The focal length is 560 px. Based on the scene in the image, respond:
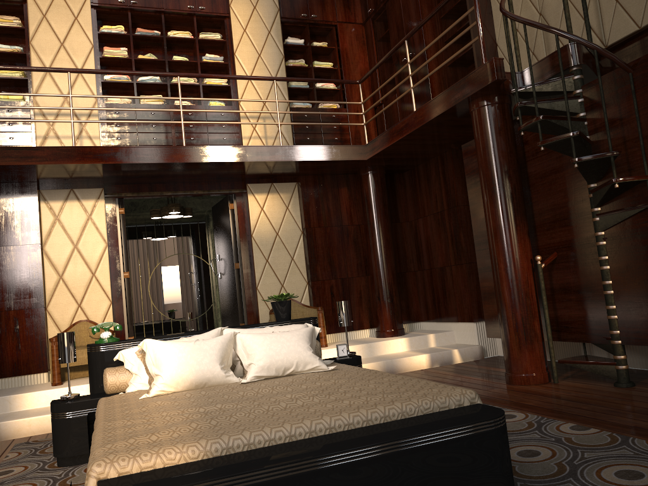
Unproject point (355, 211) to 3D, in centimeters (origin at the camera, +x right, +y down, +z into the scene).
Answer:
(38, -37, 662)

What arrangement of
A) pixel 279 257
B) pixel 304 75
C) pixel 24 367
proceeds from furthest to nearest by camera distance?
pixel 304 75, pixel 279 257, pixel 24 367

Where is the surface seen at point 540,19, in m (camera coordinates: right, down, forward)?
(1.92, -1.98, 4.97)

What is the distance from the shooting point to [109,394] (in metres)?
3.34

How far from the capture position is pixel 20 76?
5756 mm

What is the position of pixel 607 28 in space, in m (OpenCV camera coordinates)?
(2.19, -1.66, 4.33)

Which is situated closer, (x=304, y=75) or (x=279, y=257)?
(x=279, y=257)

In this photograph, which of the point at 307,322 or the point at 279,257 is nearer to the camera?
the point at 307,322

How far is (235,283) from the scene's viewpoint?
6311 millimetres

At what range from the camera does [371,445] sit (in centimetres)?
179

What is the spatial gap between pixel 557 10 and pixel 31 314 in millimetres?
5461

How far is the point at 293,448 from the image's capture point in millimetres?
1841

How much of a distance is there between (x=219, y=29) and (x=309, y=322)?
14.3ft

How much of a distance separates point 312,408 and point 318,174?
4518 mm

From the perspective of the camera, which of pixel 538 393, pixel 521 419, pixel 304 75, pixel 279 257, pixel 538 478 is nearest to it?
pixel 538 478

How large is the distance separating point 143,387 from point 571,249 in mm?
3065

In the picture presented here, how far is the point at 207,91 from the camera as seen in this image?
21.7ft

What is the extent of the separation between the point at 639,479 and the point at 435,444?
0.87 meters

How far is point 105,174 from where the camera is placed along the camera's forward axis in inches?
215

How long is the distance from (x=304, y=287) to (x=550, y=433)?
3.83 m

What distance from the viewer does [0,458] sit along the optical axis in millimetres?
3599

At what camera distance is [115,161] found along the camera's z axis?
5112 mm

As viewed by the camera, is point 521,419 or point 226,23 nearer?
point 521,419
